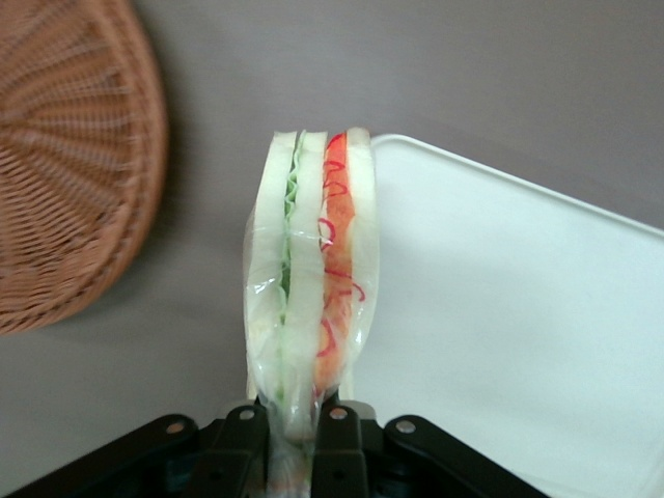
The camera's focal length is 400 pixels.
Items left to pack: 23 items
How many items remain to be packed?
There are 23 items left to pack.

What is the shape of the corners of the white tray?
The visible corner of the white tray is rounded.

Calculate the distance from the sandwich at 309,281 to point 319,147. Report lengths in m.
0.069

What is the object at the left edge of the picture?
It is a round, brown woven wicker item.

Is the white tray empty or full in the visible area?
Empty

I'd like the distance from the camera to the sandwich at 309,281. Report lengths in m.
0.139

